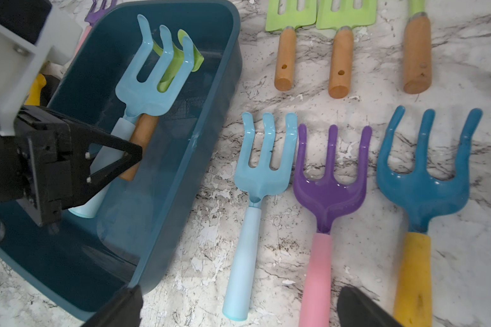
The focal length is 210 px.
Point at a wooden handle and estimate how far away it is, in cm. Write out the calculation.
Position in the image: (417, 35)
Opposite edges: (417, 13), (417, 93)
Size in the image = 93 - 13 = 80 px
True size ≈ 8.8 cm
Depth = focal length × true size / size in the image = 210 × 8.8 / 80 = 23.1 cm
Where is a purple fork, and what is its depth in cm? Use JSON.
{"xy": [332, 199], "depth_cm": 21.5}
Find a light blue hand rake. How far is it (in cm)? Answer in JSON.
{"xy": [262, 181], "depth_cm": 24.4}
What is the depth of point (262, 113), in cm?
27.9
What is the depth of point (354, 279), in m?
0.200
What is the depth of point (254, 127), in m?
0.277
